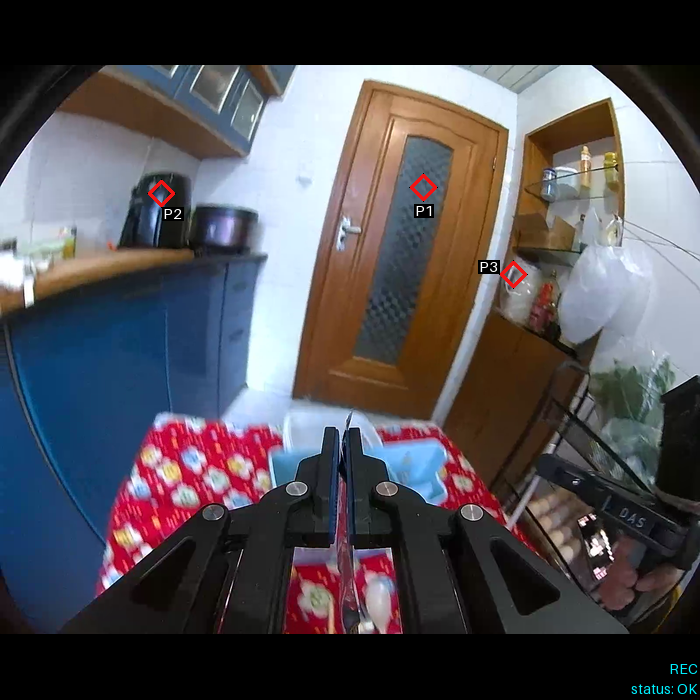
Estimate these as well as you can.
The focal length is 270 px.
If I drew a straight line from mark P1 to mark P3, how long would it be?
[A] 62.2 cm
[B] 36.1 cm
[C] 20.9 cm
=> A
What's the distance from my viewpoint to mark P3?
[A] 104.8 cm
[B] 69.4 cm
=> A
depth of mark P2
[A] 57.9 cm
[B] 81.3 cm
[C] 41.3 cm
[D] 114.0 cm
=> A
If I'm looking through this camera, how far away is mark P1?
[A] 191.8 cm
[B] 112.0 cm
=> B
